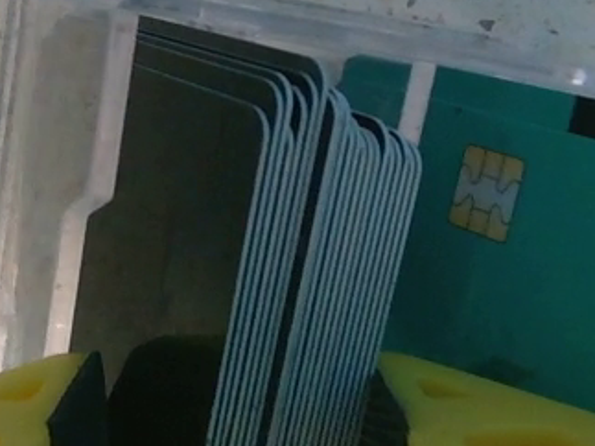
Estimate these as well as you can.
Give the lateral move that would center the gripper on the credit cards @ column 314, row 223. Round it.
Right by 1 centimetre.
